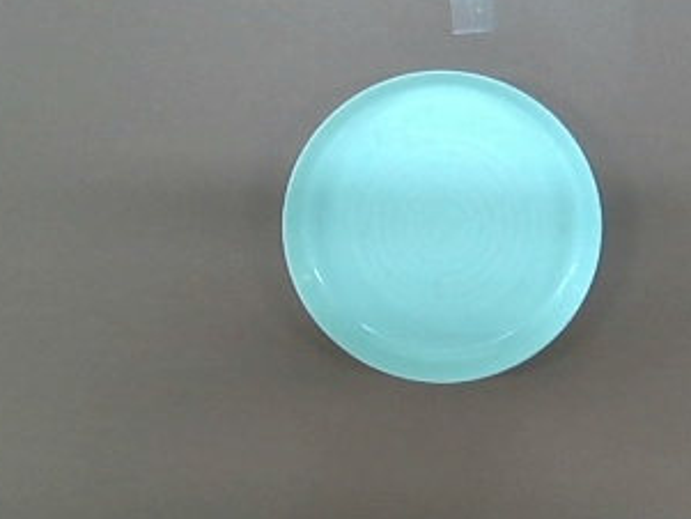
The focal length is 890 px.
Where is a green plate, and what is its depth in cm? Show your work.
Position in the image: (439, 198)
Opposite edges: (283, 227), (600, 227)
Size in the image = 600 - 283 = 317 px
True size ≈ 18.4 cm
Distance = focal length × true size / size in the image = 890 × 18.4 / 317 = 51.7 cm
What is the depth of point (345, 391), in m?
0.549
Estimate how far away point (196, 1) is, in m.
0.503
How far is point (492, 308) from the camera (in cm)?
53.6
